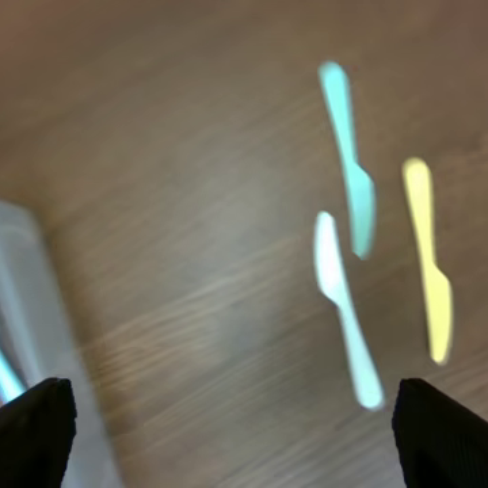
In the wrist camera's image, what's the vertical gap between the pale blue knife @ column 334, row 80 and the gripper's pointing direction? Answer in a sentence.
Answer: The TCP, moving up or down in the tool frame to center on the pale blue knife @ column 334, row 80, needs to go 3.9 cm up.
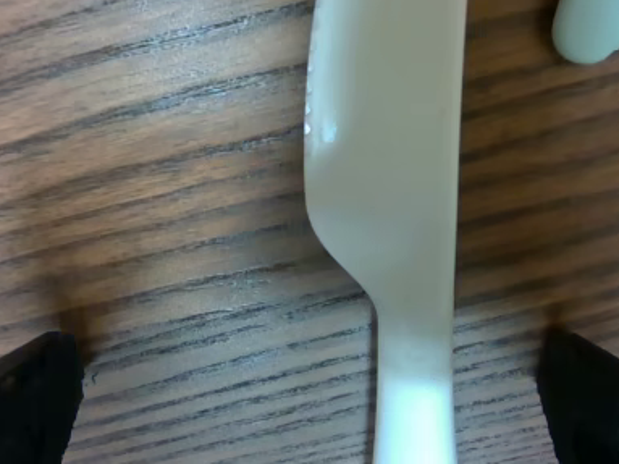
In the wrist camera's image, what's the vertical gap between the white plastic utensil @ column 388, row 37 and the gripper's pointing direction? Answer in a sentence.
Answer: The TCP, moving up or down in the tool frame to center on the white plastic utensil @ column 388, row 37, needs to go 5.7 cm up.
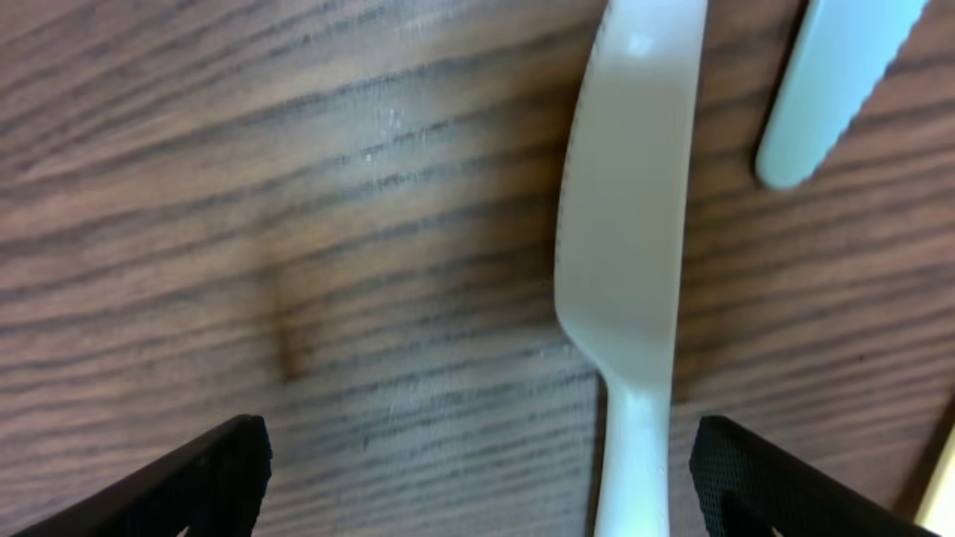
In the wrist camera's image, what's the vertical gap between the white plastic utensil @ column 628, row 154 and the gripper's pointing direction? Answer in a sentence.
Answer: The TCP, moving up or down in the tool frame to center on the white plastic utensil @ column 628, row 154, needs to go 5.4 cm up.
